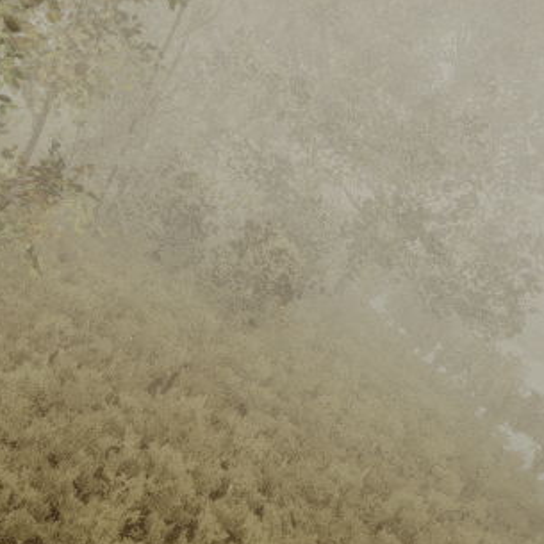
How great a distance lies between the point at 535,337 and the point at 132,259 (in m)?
25.7

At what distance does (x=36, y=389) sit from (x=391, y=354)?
11.5 meters

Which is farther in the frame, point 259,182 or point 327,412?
point 259,182

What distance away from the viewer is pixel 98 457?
720 cm

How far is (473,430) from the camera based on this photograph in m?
14.0

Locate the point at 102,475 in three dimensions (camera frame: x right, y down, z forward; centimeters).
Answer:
(-205, 248, 720)

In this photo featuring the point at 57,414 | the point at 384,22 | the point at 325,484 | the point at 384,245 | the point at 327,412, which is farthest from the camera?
the point at 384,245

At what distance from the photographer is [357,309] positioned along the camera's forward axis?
63.7ft

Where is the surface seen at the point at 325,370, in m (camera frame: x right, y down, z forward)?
(1.25, 2.21, 12.94)

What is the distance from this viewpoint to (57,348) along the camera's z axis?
8.85m

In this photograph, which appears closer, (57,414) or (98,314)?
(57,414)

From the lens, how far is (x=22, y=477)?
5.95 metres

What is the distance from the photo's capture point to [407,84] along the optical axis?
55.0 ft

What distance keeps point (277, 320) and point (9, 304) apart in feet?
20.6

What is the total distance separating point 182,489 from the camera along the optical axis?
6907mm

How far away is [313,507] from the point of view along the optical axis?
8.33m

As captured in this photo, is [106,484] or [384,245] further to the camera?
[384,245]

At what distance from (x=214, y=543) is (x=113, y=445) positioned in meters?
1.72

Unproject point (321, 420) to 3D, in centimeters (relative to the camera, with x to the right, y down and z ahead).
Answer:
(92, 263, 1025)

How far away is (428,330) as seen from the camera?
19509 millimetres

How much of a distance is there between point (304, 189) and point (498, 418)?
8.41 metres

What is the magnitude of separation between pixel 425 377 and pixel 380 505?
27.6 ft

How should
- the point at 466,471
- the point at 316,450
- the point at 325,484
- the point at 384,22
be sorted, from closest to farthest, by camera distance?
1. the point at 325,484
2. the point at 316,450
3. the point at 466,471
4. the point at 384,22
